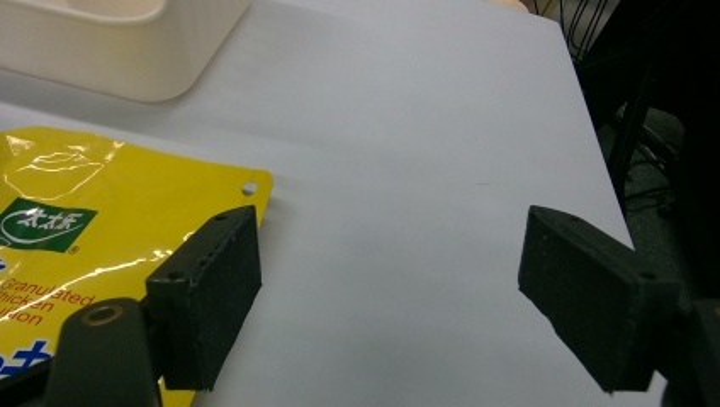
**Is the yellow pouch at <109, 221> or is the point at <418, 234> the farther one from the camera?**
the point at <418, 234>

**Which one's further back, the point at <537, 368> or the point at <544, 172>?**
the point at <544, 172>

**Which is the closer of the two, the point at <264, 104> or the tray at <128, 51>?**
the tray at <128, 51>

